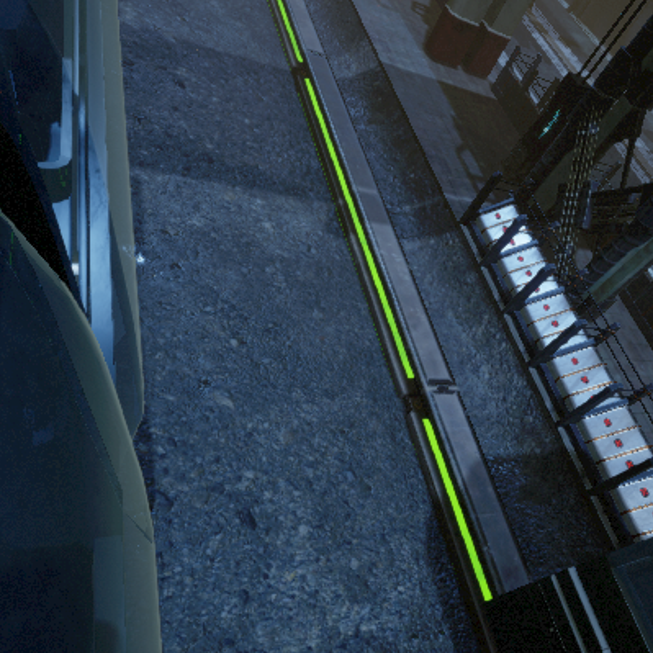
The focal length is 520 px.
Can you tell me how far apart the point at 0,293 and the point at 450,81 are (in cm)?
1655

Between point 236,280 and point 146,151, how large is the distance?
133 inches

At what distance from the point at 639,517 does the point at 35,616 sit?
25.6 feet

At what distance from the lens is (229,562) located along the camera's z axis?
6.33 metres

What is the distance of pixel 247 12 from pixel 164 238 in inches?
387

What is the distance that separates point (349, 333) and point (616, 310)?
6.35 meters

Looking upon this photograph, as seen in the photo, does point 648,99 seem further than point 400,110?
No

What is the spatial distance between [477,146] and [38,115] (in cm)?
1077

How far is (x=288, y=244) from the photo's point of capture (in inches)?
416

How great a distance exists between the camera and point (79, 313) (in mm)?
2272

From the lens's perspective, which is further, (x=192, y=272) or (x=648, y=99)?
(x=648, y=99)

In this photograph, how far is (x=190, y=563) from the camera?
6.16 m

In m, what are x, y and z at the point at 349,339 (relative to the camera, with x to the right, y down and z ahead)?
(0.43, 0.28, 9.55)

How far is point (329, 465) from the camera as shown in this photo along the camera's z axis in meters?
7.73

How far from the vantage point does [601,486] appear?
756cm

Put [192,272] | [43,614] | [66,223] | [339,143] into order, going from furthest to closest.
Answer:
[339,143]
[192,272]
[66,223]
[43,614]

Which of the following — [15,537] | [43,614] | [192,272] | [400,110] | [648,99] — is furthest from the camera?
[400,110]

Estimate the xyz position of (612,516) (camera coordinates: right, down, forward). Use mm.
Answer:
(4357, 2889, 7484)

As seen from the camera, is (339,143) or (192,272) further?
(339,143)

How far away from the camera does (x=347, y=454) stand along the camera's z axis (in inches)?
314

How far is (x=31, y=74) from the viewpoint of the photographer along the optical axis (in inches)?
240

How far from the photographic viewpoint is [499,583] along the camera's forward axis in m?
6.65

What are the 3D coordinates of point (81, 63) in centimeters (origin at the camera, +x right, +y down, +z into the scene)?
(-316, -334, 743)
